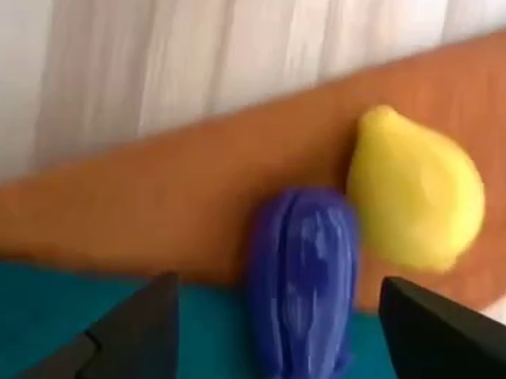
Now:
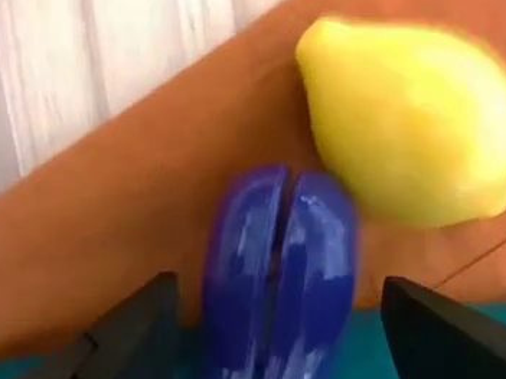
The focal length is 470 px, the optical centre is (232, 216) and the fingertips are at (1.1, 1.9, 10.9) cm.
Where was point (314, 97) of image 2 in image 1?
[361, 157]
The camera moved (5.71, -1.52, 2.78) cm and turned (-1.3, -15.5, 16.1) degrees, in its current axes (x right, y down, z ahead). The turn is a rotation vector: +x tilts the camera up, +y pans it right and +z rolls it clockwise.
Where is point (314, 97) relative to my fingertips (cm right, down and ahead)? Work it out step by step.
Match in image 1: (361, 157)
Lens distortion: small
Without the rotation = (361, 157) rotated by (1.3, 15.5, -16.1) degrees = (485, 82)
Shift in x = 485 − 314 = 171 px
Pixels from centre = 485 − 232 = 253 px
Depth = (focal length × move right − pixels from centre × move ahead) ÷ shift = (470 × 5.71 − 253 × 2.78) ÷ 171 = (2683.7 − 703.34) ÷ 171 = 1980.36 ÷ 171 = 11.6 cm
Right of the camera = (x − centre x) × depth ÷ focal length = (314 − 232) × 11.6 ÷ 470 = 2.0 cm
Down from the camera = (y − centre y) × depth ÷ focal length = (97 − 216) × 11.6 ÷ 470 = -2.9 cm
Offset = (right, down, depth) − fingertips = (2.0, -2.9, 11.6) − (1.1, 1.9, 10.9) = (0.9, -4.8, 0.7) cm
Is that point where the fingertips would close? no
